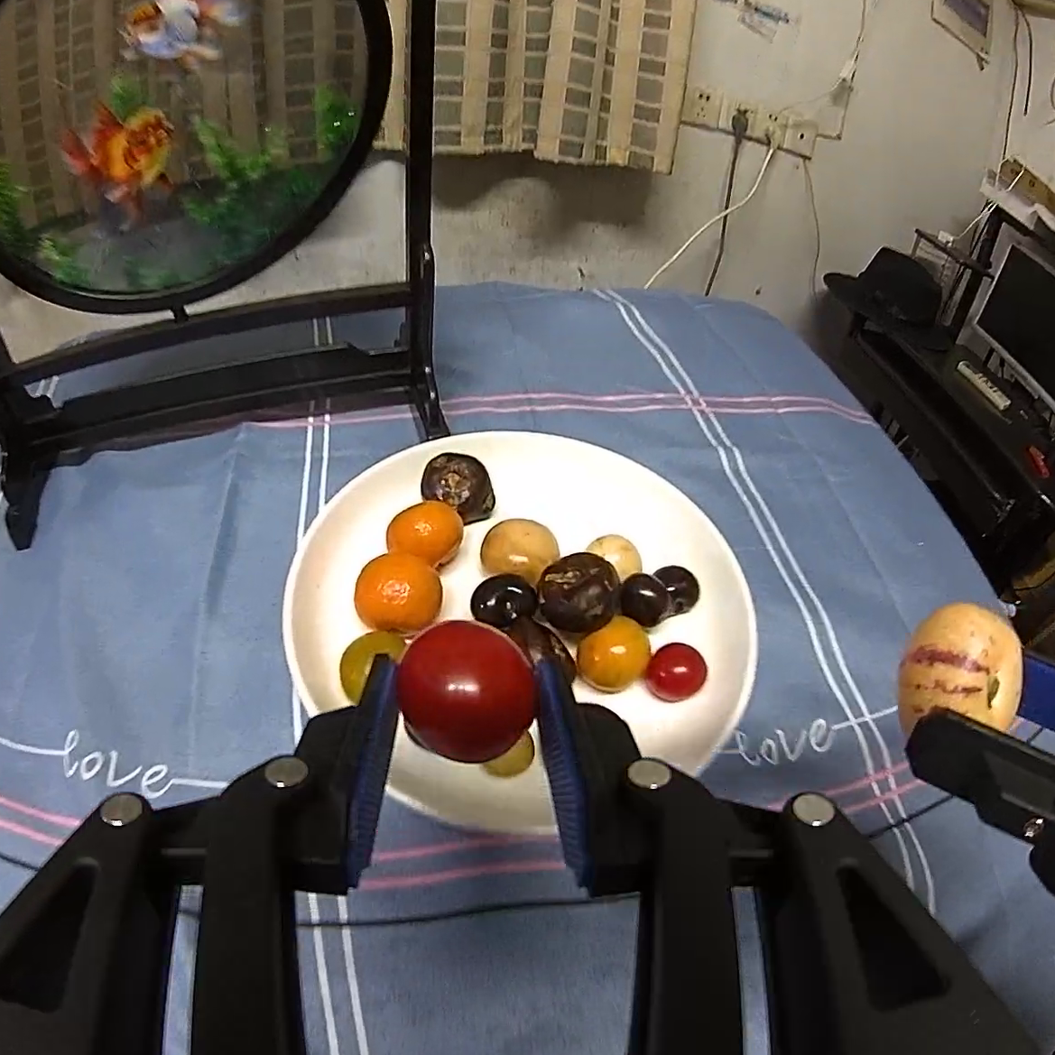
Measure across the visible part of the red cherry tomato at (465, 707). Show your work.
Actual size ≈ 3.1 cm
Edges: (465, 621), (465, 761)
Size in the image = 761 − 621 = 140 px
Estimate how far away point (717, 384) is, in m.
0.452
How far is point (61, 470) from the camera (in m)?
0.381
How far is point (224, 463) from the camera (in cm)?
38.4
